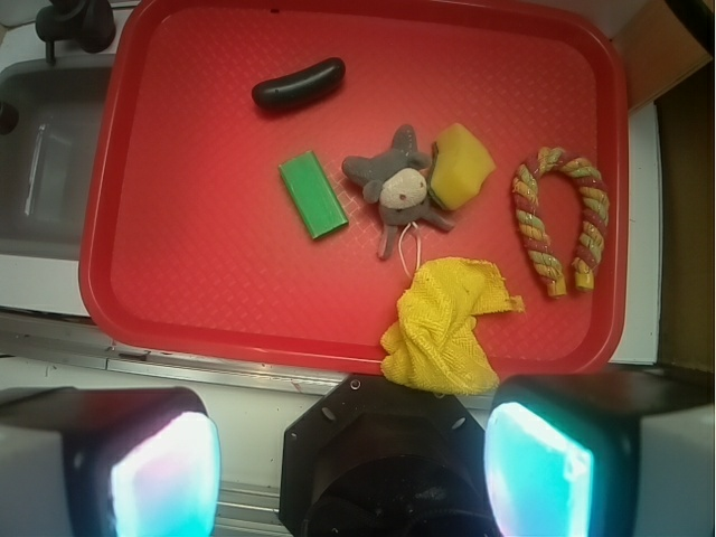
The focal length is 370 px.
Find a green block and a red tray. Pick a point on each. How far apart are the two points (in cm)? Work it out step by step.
Green block: at (313, 195), depth: about 26.9 cm
Red tray: at (201, 302), depth: about 28.4 cm
Gap across the image: about 11.8 cm
Depth gap = 28.4 - 26.9 = 1.5 cm
Straight-line distance = sqrt(gap across the image^2 + depth gap^2) = sqrt(11.8^2 + 1.5^2) = 11.9 cm
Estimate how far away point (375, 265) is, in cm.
28.1
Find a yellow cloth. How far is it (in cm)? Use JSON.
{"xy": [441, 328], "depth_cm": 22.6}
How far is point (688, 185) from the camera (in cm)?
27.0
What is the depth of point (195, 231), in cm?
28.8
